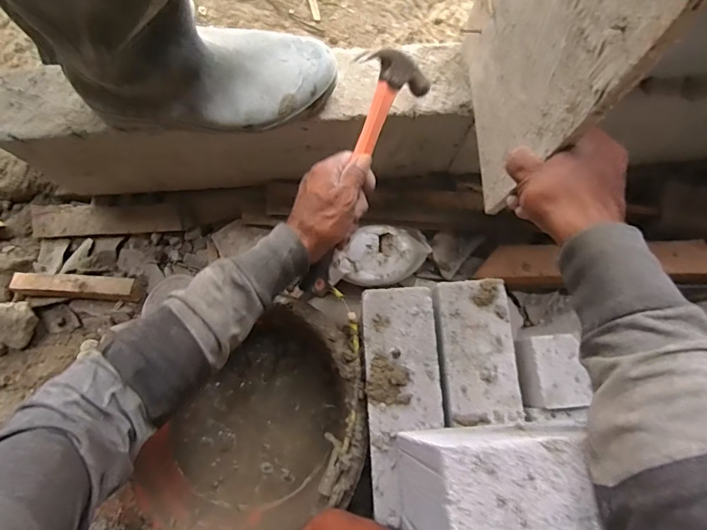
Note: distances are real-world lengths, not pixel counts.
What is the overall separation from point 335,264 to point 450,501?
0.421 meters

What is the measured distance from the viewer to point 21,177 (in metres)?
0.716

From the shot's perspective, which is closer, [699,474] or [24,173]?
[699,474]

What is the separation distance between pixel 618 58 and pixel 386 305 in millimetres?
304

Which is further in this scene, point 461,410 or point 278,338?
point 278,338

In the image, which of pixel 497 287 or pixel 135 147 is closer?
pixel 497 287

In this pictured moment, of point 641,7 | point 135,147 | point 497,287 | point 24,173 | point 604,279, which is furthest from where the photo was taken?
point 24,173

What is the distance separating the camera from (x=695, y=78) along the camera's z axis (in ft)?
1.755

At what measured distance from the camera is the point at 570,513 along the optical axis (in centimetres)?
26.4

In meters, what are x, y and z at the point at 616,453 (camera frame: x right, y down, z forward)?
(0.142, 0.102, 0.250)

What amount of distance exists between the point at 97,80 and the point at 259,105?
0.159 metres

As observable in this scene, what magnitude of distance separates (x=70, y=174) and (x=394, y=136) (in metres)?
0.459

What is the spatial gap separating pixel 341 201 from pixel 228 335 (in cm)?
16.4

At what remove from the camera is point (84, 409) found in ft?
1.105

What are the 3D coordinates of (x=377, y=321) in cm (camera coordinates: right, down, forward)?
(2.5, 6.1, 48.5)

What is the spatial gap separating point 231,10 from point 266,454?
0.810m

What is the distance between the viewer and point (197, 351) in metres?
0.387

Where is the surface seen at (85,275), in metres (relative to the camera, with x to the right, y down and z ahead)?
(-0.434, 0.016, 0.710)

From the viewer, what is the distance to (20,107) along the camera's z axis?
0.532 m

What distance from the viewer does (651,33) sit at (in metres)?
0.230

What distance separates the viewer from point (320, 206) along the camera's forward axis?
42.9cm

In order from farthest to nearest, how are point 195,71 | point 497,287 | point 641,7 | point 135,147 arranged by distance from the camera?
point 135,147 → point 497,287 → point 195,71 → point 641,7

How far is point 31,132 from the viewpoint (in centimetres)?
53.3
